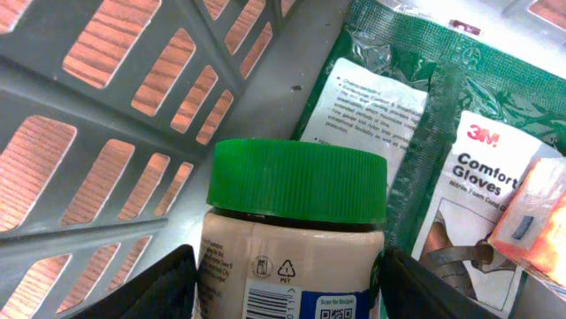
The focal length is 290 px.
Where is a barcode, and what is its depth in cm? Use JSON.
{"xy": [271, 301], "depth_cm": 7.2}
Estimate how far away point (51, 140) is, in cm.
6.1
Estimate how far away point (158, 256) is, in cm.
14.0
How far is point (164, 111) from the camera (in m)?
0.093
